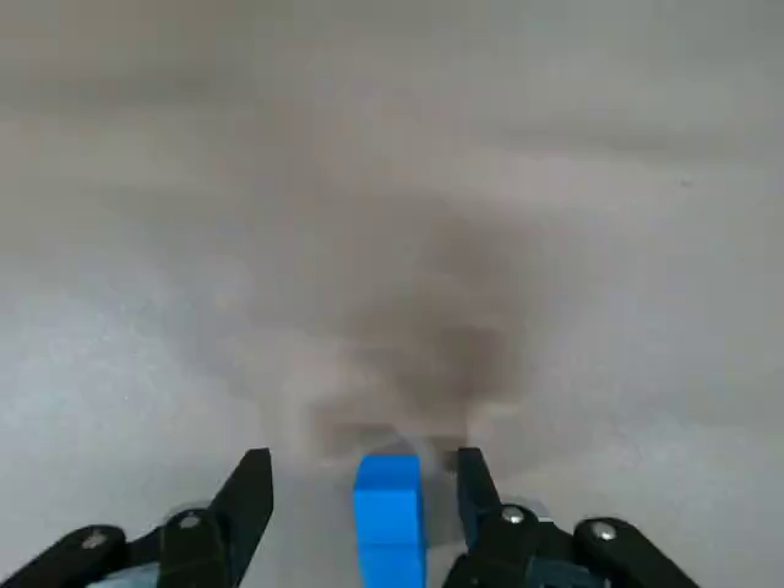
What's the blue cube at (388, 507)'s width in centimeters? Round it. Format: JSON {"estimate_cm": 2}
Where along the depth axis is the blue cube at (388, 507), counting from the camera in centimeters? Round it. Format: JSON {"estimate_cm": 14}
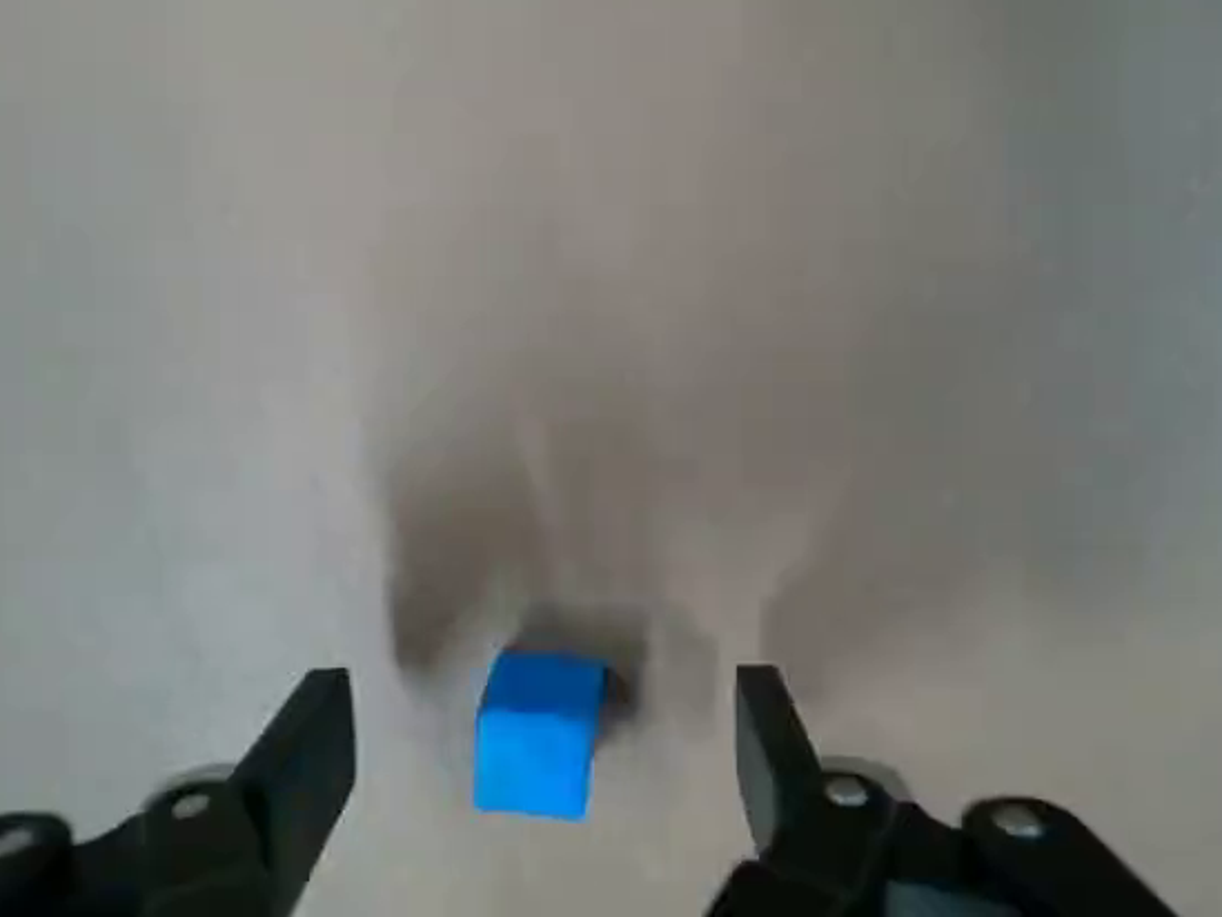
What's the small blue cube at (539, 735)'s width in centimeters? Round it. Format: JSON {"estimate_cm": 2}
Where along the depth axis is the small blue cube at (539, 735), counting from the camera in centimeters? Round it. Format: JSON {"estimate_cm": 14}
